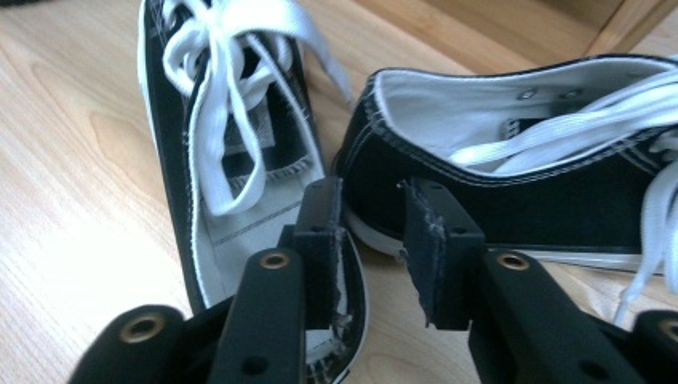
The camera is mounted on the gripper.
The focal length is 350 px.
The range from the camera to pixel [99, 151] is 19.3 cm.
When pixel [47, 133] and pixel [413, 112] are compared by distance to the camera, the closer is pixel [413, 112].
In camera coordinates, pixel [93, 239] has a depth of 17.4 cm.
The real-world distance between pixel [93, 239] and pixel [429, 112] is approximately 17.5 cm.
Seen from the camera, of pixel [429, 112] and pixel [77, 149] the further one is pixel [77, 149].
